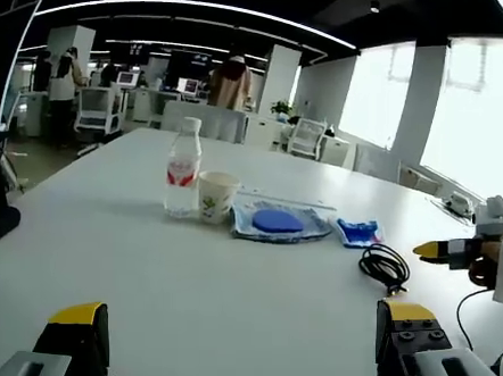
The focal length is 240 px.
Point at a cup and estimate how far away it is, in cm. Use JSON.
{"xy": [219, 188], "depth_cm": 39.9}
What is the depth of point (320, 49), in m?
4.686
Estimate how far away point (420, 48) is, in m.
2.171
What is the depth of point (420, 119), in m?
2.323
